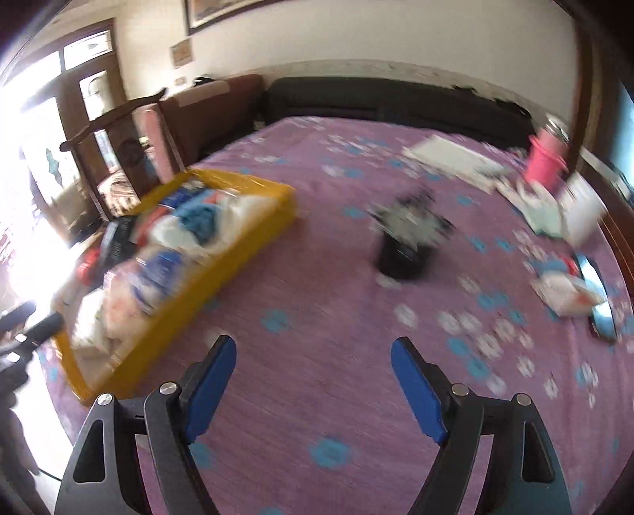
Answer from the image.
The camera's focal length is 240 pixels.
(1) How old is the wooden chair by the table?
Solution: Can't tell from the photo
(2) Which object has the greater depth, point 398,163 or point 317,255?
Solution: Point 398,163.
(3) Work out how far the tray @ 238,254 is from point 294,173. (Unit: mm)
Solution: Roughly 220mm.
(4) Would the tray @ 238,254 be more than 500mm from the camera in this shot?
Solution: No.
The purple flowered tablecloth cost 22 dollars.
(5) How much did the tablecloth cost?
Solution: The tablecloth cost 22 dollars.
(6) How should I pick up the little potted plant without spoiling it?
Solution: Hold its pot, not the leaves
(7) What is the distance between the camera and point 183,394? (Unit: mm)
Solution: Roughly 67mm.
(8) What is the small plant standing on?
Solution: The plant is standing on a table covered with a purple patterned cloth.
